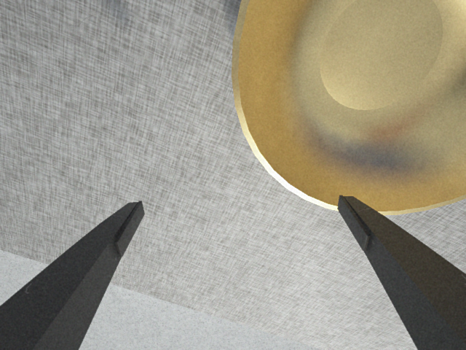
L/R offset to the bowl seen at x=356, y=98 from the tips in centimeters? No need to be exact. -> Right by 7 cm.
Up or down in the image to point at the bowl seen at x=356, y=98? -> Up.
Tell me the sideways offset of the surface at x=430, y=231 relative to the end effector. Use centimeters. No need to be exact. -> Right by 16 cm.
